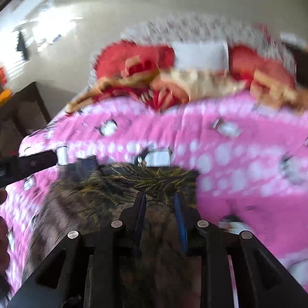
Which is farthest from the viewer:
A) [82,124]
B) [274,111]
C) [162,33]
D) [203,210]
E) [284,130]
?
[162,33]

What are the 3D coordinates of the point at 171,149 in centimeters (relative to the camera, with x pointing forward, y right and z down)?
(18.1, 2.1, -0.5)

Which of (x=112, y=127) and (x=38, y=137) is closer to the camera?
(x=112, y=127)

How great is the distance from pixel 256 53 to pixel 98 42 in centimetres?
113.1

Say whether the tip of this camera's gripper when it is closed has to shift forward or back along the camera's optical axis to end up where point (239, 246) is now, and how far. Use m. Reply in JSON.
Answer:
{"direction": "back", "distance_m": 0.074}

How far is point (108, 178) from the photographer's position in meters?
0.173

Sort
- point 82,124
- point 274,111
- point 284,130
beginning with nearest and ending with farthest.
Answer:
point 284,130 → point 274,111 → point 82,124

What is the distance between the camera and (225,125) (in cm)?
18.6

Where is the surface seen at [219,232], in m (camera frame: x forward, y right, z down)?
(0.063, 0.034, 0.042)

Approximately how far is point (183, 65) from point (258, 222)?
0.629 m

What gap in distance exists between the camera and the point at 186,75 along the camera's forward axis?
26.2cm

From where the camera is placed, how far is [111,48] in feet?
2.127

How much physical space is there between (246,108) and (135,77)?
23.8cm

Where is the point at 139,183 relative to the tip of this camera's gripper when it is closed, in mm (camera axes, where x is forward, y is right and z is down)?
(32, -24, -8)

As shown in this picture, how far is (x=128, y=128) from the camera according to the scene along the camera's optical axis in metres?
0.228

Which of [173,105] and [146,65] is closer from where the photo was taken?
[173,105]

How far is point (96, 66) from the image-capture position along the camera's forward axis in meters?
0.701

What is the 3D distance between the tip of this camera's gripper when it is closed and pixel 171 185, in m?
0.027

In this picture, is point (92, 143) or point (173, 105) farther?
point (173, 105)

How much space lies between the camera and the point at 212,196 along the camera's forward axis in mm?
143

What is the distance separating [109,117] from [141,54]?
49.2 cm

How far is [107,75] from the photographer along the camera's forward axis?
0.615 m

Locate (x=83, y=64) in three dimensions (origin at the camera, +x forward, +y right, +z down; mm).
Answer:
(1007, -630, -794)

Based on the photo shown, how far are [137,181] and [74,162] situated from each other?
0.122 m

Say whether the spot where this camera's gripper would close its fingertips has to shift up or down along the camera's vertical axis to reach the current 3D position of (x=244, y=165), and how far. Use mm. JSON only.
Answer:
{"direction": "up", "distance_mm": 28}

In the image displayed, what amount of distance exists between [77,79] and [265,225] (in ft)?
5.067

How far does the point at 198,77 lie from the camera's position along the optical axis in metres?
0.255
